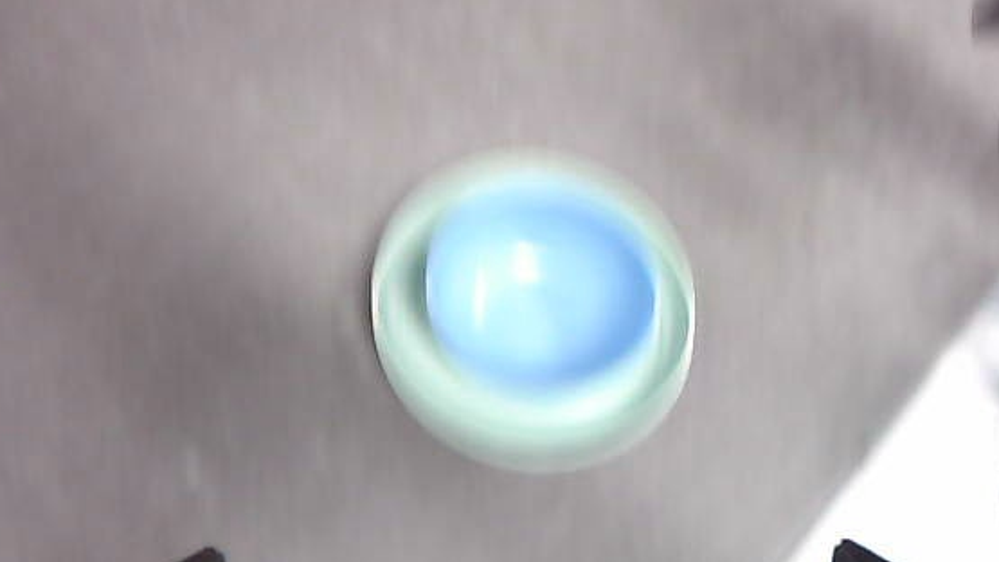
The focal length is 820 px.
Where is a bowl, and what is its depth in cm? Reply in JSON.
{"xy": [537, 287], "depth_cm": 52.7}
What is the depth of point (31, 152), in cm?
51.4
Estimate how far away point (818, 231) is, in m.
0.576
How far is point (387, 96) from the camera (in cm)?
56.5
